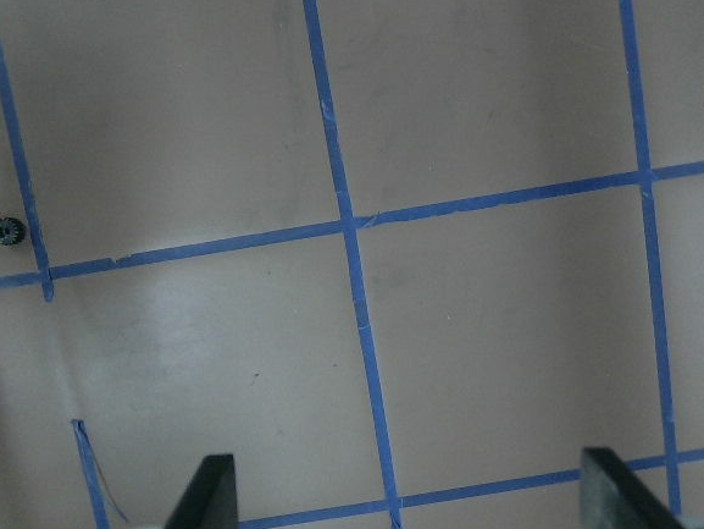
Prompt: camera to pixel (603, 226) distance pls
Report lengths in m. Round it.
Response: roughly 0.45 meters

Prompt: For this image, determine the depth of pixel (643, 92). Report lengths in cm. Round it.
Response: roughly 44 centimeters

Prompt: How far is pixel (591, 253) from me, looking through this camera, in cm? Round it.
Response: roughly 45 centimeters

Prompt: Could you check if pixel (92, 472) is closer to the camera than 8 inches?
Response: no

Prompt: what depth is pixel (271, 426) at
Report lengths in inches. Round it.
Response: roughly 19 inches

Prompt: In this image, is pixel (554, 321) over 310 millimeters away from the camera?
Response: yes

